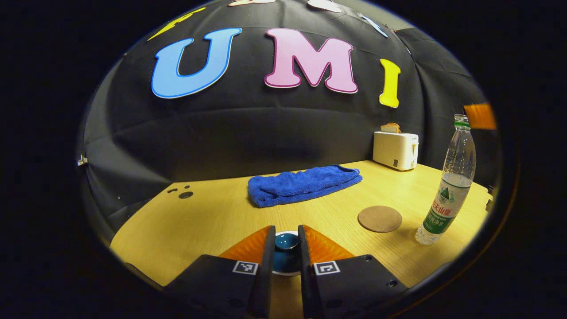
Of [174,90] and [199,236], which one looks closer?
[199,236]

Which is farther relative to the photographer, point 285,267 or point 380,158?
point 380,158

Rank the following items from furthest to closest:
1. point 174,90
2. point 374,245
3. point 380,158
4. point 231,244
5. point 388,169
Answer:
point 380,158 > point 388,169 > point 174,90 > point 231,244 > point 374,245

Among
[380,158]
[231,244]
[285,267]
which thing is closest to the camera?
[285,267]

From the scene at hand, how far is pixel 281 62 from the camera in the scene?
32.3 centimetres

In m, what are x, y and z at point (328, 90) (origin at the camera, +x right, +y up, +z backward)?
(0.146, 0.263, -0.387)

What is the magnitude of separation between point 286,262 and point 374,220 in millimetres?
201

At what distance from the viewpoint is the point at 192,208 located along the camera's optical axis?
11.45 inches

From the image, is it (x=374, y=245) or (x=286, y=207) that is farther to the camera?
(x=286, y=207)

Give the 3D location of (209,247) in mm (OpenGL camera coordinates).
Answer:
(-123, -160, -172)

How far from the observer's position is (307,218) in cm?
25.4

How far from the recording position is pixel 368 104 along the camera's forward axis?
0.433 metres

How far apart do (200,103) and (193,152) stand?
18.3 centimetres

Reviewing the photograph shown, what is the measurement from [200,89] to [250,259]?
0.437 metres

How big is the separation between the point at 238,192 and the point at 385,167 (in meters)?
0.565

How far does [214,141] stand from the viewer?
399 mm

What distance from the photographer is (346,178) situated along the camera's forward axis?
370 millimetres

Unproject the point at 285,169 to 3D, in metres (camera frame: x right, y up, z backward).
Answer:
(0.008, -0.030, -0.508)

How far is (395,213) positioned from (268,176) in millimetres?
412

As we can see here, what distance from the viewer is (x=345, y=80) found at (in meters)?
0.373

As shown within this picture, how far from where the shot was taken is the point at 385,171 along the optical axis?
17.01 inches

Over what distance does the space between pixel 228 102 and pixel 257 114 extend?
9.5 cm

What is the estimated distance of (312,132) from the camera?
1.480 feet
